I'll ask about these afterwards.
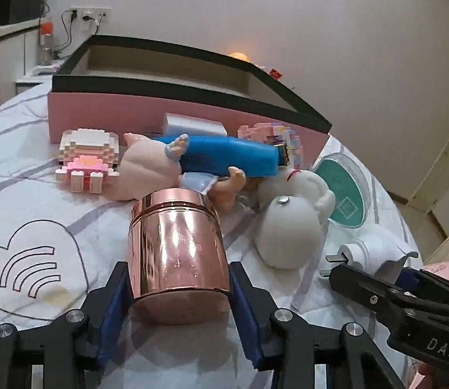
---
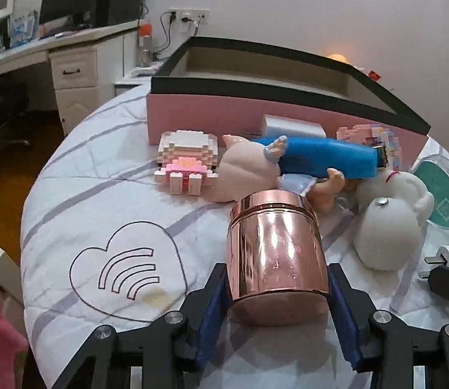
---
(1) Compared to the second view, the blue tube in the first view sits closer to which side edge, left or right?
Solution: Left
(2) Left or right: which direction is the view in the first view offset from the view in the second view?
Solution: Right
